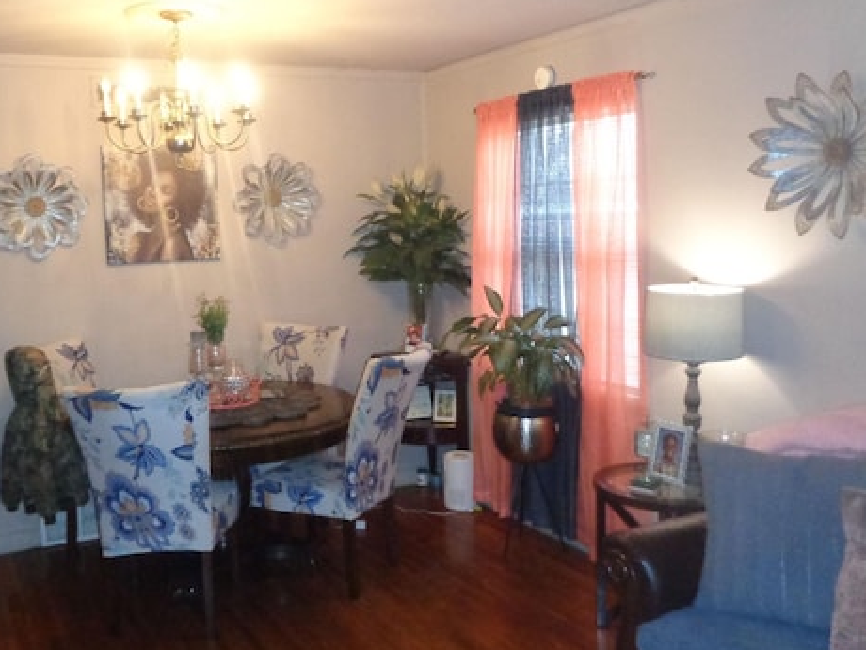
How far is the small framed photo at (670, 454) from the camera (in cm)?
316.4
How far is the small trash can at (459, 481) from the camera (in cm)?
452.7
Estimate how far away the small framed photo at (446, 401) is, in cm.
457.0
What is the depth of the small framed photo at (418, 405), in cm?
460.2
